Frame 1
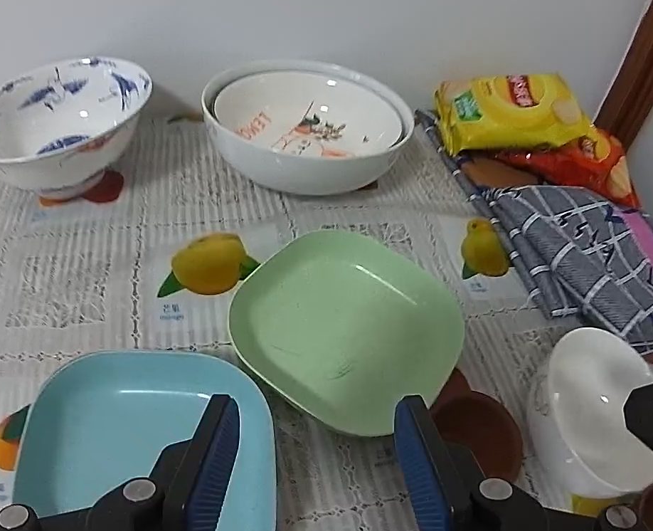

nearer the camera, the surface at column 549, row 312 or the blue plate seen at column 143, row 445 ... blue plate seen at column 143, row 445
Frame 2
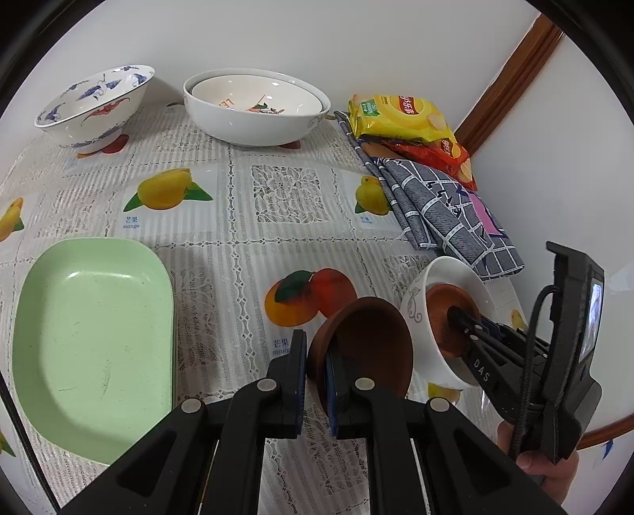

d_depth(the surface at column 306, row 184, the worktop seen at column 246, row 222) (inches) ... 2.0
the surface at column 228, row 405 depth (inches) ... 2.7
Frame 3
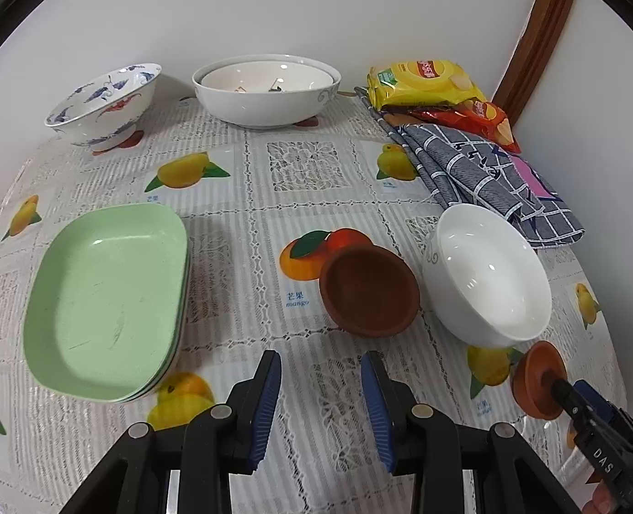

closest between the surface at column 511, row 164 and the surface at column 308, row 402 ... surface at column 308, row 402
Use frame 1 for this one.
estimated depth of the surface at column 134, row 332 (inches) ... 10.8
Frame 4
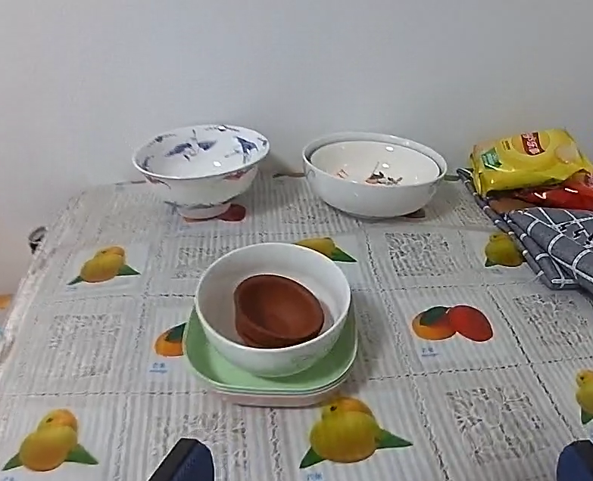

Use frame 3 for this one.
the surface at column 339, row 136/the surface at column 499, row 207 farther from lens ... surface at column 339, row 136
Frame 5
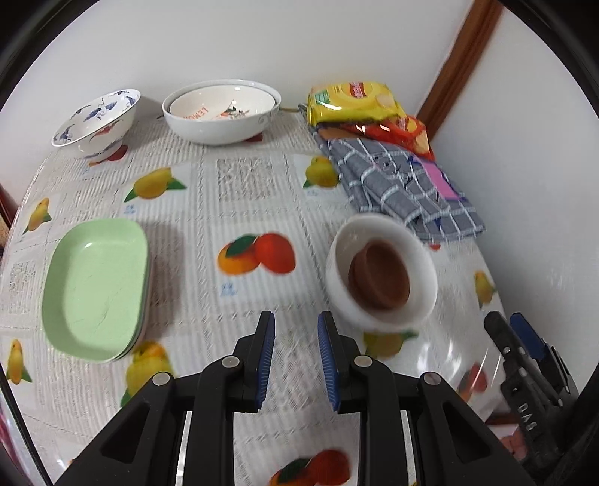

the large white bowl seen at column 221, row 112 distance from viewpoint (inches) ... 13.9
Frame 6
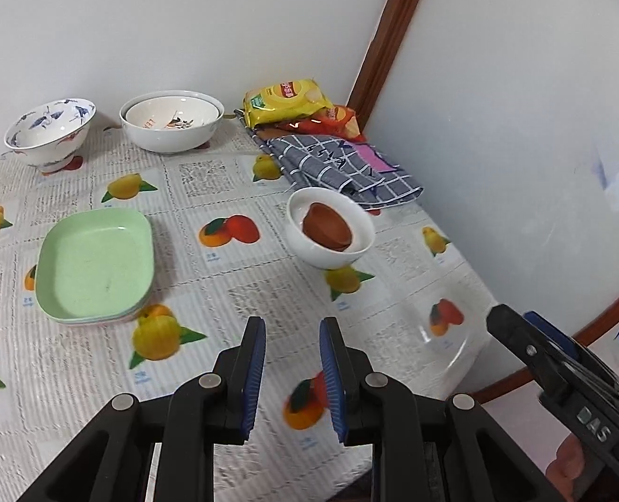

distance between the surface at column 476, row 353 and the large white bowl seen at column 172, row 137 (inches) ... 23.2
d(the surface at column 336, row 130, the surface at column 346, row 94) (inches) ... 10.0
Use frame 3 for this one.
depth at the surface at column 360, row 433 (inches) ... 6.1
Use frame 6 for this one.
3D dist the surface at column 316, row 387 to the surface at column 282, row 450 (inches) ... 3.1
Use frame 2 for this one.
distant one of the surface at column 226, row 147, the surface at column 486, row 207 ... surface at column 486, row 207
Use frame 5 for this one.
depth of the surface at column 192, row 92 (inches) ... 12.1
